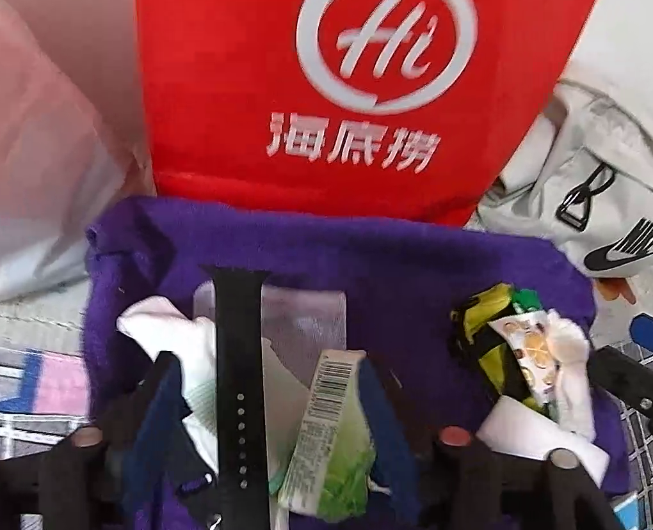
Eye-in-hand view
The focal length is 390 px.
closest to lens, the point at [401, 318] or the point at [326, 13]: point at [326, 13]
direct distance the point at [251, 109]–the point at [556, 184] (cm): 24.1
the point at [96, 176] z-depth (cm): 18.9
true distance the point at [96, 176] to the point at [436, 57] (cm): 19.1
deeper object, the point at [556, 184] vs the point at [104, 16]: point at [556, 184]
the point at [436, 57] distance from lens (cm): 16.4
